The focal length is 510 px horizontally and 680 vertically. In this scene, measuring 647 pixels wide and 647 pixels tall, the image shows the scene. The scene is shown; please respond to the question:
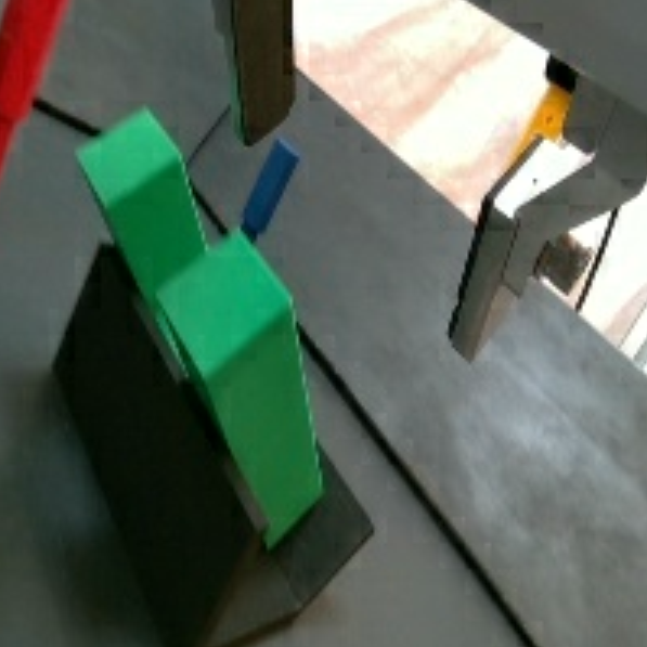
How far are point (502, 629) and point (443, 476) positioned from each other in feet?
0.274

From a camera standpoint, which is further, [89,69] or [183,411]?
[89,69]

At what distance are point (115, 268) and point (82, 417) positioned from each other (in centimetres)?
4.7

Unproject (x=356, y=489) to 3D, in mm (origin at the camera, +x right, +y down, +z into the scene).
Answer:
(20, 77, 318)

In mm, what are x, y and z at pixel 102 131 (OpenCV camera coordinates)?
(-205, -134, 470)

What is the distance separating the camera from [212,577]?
0.504 feet

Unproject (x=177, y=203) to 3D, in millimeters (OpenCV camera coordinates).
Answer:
(-55, -34, 191)

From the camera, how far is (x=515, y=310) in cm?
44.2

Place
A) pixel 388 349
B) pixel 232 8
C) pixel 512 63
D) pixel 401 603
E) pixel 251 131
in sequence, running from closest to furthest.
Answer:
1. pixel 232 8
2. pixel 251 131
3. pixel 401 603
4. pixel 388 349
5. pixel 512 63

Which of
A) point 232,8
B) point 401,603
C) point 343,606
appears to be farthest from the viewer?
point 401,603

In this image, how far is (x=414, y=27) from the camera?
0.656m

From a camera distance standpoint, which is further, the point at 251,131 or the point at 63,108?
the point at 63,108

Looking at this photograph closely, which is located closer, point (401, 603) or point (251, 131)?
point (251, 131)

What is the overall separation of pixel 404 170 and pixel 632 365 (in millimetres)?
255

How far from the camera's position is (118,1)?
48.7cm

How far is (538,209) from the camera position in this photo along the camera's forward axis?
0.315ft

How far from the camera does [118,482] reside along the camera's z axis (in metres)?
0.185

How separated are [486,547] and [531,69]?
1.375 ft

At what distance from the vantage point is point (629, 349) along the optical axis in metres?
0.469

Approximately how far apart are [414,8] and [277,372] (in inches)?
24.26

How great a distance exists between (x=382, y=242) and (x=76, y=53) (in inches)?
12.04

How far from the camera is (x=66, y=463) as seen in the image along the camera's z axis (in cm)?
18.9

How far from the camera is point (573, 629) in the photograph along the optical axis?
31.3 cm
